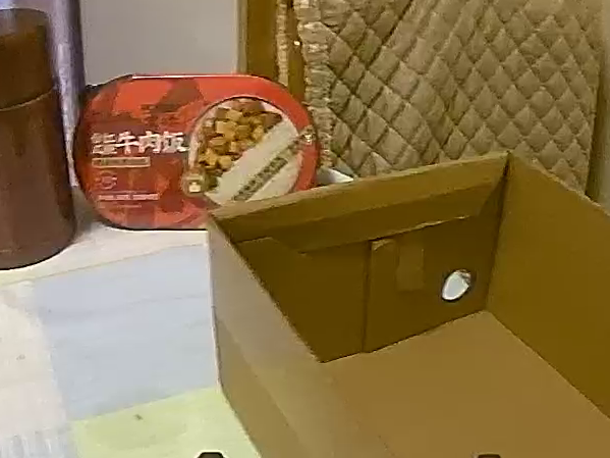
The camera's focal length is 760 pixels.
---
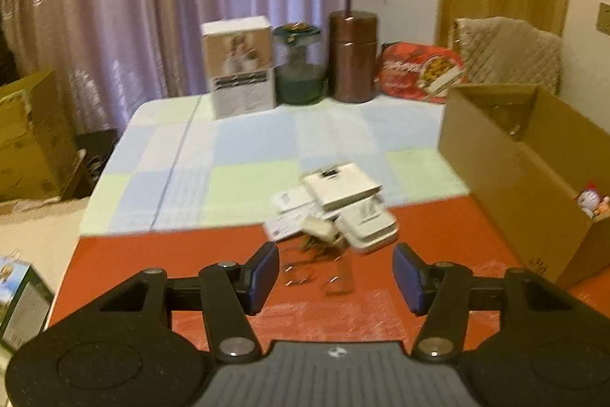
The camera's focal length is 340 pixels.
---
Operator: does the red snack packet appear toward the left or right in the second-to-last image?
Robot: left
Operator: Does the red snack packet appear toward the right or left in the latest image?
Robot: right
